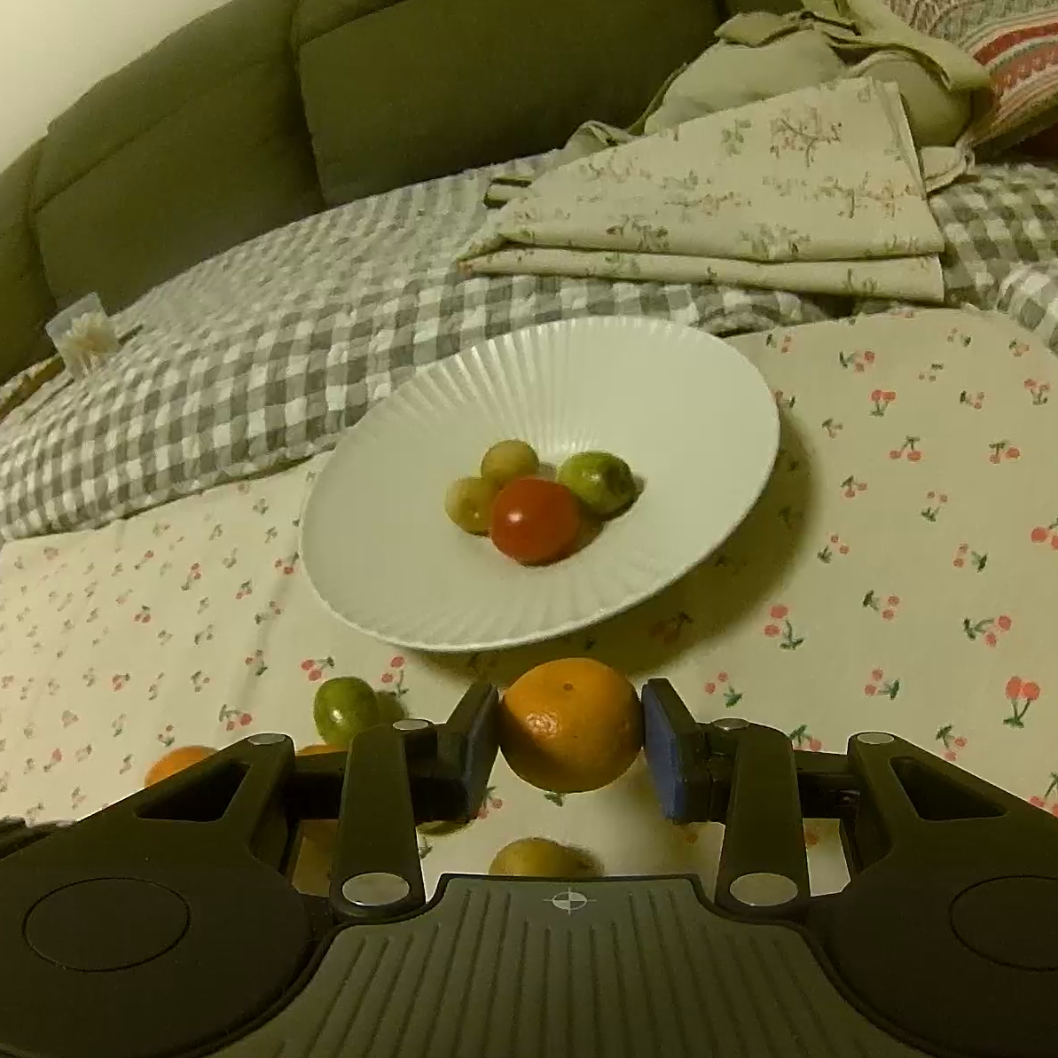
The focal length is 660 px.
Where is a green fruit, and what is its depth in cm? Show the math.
Location: (602, 481)
Edges: (573, 455), (627, 504)
Size in pixels = sqrt((627 - 573)**2 + (504 - 455)**2) = 73 px
Physical size ~ 3.1 cm
Depth = focal length * physical size / size in pixels = 660 * 3.1 / 73 = 28.0 cm
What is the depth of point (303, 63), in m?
0.702
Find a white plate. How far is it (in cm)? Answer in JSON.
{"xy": [656, 394], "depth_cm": 31.2}
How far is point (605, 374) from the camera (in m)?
0.333
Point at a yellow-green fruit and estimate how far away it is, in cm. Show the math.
Location: (518, 454)
Edges: (480, 472), (535, 451)
Size in pixels = sqrt((535 - 480)**2 + (472 - 451)**2) = 59 px
Physical size ~ 2.7 cm
Depth = focal length * physical size / size in pixels = 660 * 2.7 / 59 = 30.2 cm
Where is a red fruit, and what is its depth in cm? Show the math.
Location: (533, 513)
Edges: (490, 520), (580, 520)
Size in pixels = 580 - 490 = 90 px
Physical size ~ 3.6 cm
Depth = focal length * physical size / size in pixels = 660 * 3.6 / 90 = 26.4 cm
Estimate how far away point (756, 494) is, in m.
0.223
